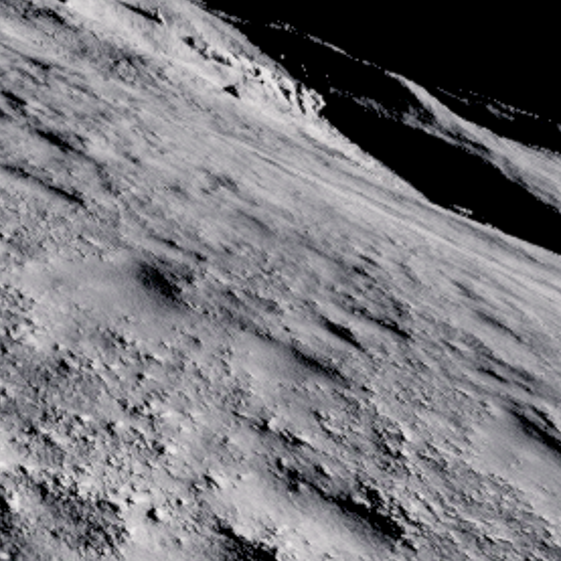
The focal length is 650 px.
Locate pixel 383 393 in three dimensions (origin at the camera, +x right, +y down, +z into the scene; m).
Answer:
(0.96, 1.06, 5.84)

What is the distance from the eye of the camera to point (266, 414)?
4.77 meters

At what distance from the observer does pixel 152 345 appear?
5262 mm

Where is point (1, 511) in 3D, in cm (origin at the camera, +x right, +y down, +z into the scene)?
(-128, 108, 302)

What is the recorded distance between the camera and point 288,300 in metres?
7.45

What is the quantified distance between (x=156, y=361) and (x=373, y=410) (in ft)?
6.02

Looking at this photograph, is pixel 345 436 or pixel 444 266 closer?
pixel 345 436

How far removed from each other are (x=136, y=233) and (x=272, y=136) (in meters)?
52.8

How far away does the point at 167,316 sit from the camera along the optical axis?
5.88m

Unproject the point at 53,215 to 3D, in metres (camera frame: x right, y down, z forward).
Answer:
(-2.31, -0.58, 7.42)

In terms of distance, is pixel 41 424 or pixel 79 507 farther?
pixel 41 424

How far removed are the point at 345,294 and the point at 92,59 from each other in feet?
184

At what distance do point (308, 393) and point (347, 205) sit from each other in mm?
12423

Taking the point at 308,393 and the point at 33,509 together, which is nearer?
the point at 33,509

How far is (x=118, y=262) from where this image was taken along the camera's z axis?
677 centimetres

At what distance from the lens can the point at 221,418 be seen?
4.51m

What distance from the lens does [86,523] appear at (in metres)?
3.10

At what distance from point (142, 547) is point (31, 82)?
13305 millimetres

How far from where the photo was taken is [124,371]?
4.72 metres

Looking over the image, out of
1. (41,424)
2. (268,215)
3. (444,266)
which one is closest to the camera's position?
(41,424)

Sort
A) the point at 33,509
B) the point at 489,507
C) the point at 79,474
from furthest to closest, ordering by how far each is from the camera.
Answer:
1. the point at 489,507
2. the point at 79,474
3. the point at 33,509

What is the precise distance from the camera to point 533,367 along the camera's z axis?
837cm

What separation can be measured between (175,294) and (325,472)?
2.79m
